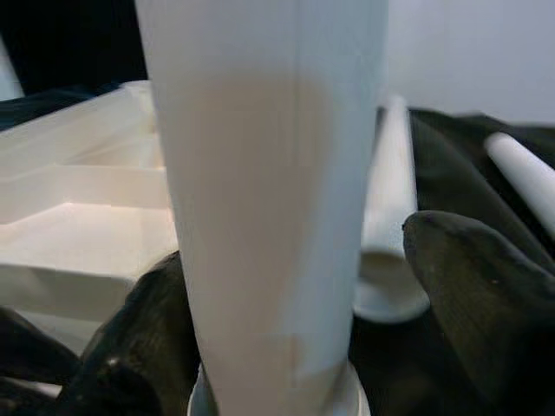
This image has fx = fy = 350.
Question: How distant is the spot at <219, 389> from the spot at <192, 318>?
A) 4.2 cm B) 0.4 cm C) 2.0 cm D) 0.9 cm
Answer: C

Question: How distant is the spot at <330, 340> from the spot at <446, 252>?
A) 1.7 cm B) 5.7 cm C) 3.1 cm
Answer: C

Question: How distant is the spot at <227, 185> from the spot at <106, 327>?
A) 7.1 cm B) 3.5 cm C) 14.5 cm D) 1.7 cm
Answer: B

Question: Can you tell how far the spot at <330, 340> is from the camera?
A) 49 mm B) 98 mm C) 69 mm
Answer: C

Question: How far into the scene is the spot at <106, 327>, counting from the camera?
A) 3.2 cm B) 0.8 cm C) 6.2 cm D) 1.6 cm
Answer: C

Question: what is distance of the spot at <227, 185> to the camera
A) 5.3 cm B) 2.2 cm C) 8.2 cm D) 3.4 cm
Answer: A

